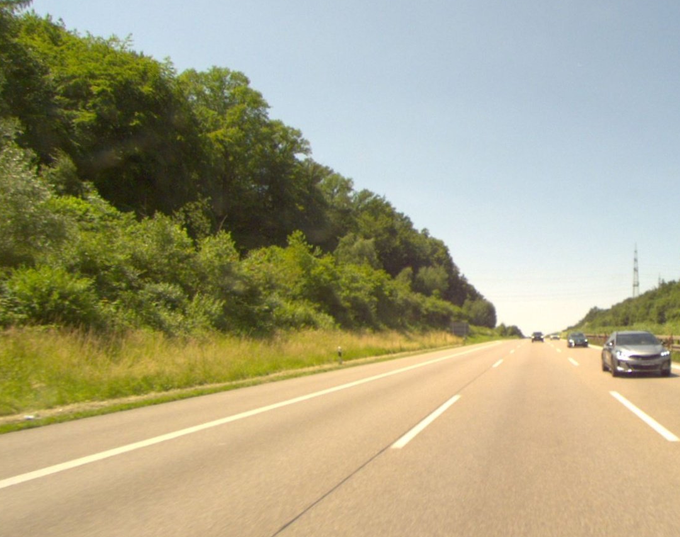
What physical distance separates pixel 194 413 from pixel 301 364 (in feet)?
51.1

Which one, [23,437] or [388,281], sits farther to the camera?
[388,281]

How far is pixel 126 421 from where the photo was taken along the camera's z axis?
1355 cm

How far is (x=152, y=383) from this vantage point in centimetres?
1981

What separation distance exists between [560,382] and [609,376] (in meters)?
2.57

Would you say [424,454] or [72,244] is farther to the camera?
[72,244]

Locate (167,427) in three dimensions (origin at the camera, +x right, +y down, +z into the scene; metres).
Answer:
(-3.06, 3.09, 12.22)

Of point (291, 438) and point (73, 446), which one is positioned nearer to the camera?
point (291, 438)

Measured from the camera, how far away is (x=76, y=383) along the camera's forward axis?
18.0 meters

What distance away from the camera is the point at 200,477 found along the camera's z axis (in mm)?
7515

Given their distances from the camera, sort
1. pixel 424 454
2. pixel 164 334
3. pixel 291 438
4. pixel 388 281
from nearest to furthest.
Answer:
pixel 424 454, pixel 291 438, pixel 164 334, pixel 388 281

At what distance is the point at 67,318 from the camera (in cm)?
2141

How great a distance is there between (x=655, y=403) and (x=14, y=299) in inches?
765

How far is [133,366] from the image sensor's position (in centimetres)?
2168

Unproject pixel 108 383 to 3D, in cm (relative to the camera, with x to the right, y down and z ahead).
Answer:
(-585, 326, 1807)

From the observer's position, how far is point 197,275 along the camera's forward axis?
35187 millimetres

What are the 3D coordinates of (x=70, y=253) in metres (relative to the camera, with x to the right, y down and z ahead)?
(-9.55, -0.31, 26.50)

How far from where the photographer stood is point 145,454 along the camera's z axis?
9419mm

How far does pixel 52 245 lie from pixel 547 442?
22432 mm

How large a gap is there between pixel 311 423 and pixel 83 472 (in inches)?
156

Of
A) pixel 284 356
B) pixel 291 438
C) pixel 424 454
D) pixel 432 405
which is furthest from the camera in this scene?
pixel 284 356

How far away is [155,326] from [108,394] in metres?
7.68

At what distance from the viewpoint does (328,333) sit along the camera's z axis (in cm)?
3949
